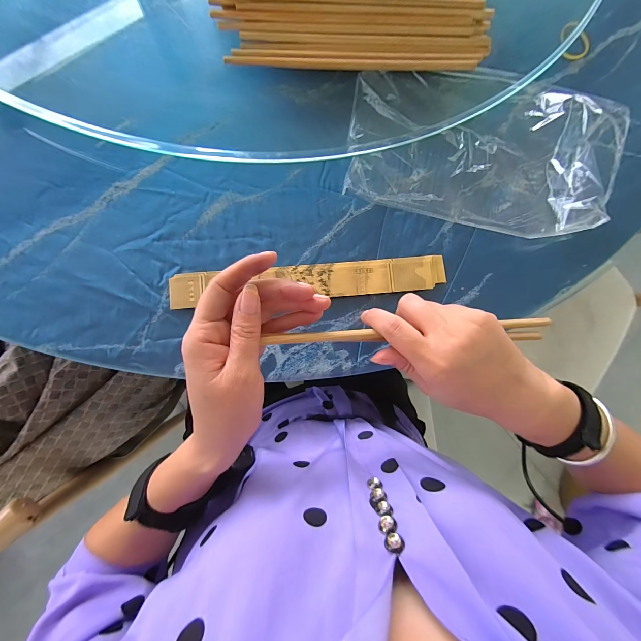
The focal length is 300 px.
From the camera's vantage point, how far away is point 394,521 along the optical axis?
19.8 centimetres

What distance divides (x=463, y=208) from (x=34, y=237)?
1.459ft

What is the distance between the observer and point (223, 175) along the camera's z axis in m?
0.318

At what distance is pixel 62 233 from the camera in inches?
11.60

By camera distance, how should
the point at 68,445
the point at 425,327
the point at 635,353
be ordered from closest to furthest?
the point at 425,327, the point at 68,445, the point at 635,353

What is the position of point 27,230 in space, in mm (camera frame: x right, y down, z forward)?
(-281, -87, 291)

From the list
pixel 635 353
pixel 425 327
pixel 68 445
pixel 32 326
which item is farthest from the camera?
pixel 635 353

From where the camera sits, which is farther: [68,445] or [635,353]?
[635,353]

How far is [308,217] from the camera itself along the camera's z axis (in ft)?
1.066

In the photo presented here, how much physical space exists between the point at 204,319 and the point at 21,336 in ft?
0.717

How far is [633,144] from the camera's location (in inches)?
14.93

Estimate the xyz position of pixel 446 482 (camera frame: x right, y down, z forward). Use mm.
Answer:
(95, 121, 226)

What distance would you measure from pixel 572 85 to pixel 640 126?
10.4 centimetres

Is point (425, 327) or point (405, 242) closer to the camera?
point (425, 327)

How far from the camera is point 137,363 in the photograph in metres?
0.293

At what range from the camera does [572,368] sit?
0.672m

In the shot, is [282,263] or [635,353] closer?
[282,263]

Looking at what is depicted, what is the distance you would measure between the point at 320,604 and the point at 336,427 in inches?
6.96

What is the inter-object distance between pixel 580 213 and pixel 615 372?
1.349 meters

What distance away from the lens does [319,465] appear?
10.71 inches

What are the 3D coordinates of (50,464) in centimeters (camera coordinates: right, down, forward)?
(-41.3, 22.1, 46.4)

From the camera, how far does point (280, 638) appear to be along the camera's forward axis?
151mm

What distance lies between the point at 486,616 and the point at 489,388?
0.125 m
